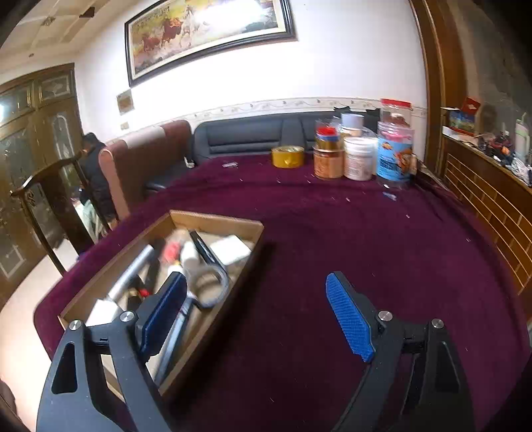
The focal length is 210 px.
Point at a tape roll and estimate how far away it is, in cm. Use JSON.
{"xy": [287, 156], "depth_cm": 61.2}
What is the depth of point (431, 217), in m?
0.311
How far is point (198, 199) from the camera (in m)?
0.500
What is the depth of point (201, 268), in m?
0.255
